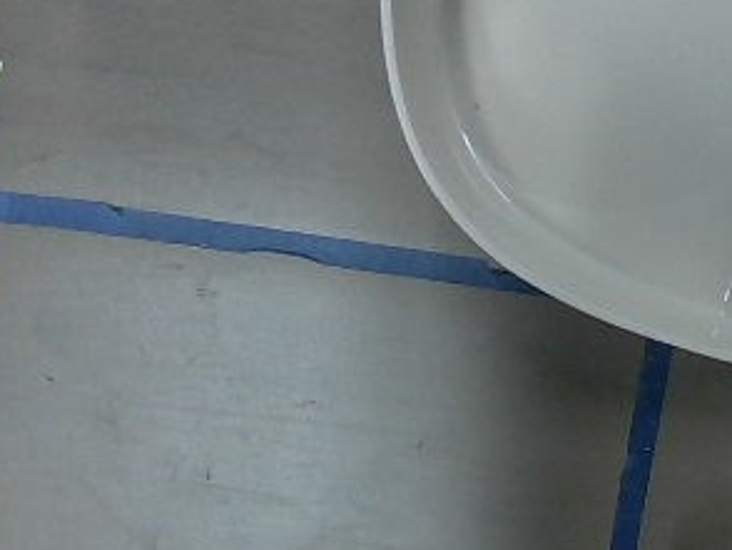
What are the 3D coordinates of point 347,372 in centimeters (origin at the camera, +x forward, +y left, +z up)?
(41.0, 0.6, -3.4)

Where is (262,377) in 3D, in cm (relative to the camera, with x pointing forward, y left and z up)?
(41.4, 3.5, -3.6)

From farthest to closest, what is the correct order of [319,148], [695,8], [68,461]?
[68,461]
[319,148]
[695,8]

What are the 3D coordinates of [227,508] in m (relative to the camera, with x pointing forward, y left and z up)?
(0.424, 0.049, -0.084)

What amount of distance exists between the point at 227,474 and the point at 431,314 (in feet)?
0.304

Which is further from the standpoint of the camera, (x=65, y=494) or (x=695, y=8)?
(x=65, y=494)

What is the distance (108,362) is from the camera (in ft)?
1.379

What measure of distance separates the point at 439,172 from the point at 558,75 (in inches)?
2.01

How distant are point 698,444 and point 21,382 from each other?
0.237m

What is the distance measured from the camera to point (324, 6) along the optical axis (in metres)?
0.391

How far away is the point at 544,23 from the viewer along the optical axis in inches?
14.99

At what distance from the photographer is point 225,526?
42.6 centimetres

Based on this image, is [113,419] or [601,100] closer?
[601,100]

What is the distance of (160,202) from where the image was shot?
40.8 cm

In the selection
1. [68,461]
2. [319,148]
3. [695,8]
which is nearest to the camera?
[695,8]

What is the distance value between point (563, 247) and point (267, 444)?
0.411 ft

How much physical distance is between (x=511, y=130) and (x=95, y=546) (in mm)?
209

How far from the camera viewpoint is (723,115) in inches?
14.87

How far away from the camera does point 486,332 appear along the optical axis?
40.2 cm

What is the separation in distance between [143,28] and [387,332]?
0.127 meters

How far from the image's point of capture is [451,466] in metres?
0.412

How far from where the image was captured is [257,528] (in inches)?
16.70

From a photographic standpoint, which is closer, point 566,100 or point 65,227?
point 566,100
